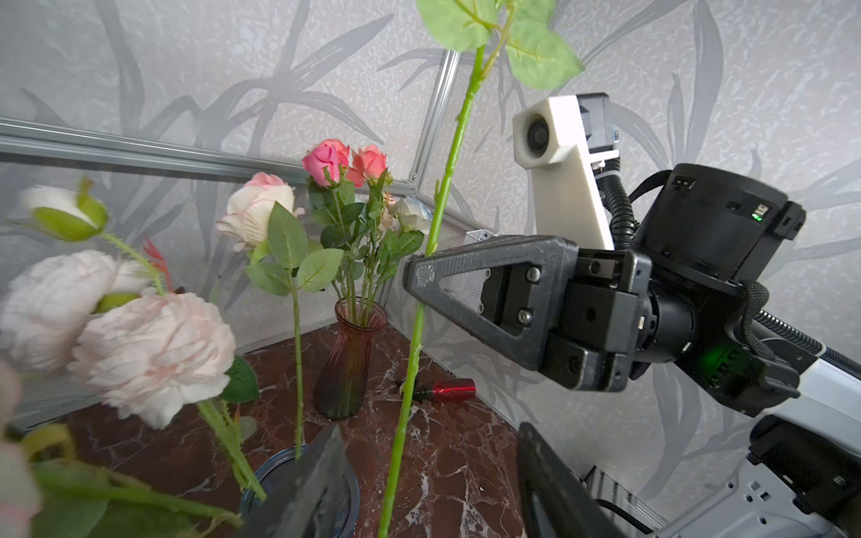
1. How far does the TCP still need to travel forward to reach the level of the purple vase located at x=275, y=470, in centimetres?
11.9
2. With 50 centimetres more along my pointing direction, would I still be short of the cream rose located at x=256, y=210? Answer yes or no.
no
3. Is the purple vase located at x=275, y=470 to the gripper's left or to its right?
left
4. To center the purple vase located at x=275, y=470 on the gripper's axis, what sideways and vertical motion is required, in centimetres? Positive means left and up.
(+14.6, -20.6)
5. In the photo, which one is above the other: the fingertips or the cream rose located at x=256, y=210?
the cream rose located at x=256, y=210
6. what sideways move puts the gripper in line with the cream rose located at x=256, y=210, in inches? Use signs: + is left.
+6.7
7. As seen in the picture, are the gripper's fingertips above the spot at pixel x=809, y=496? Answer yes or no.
yes
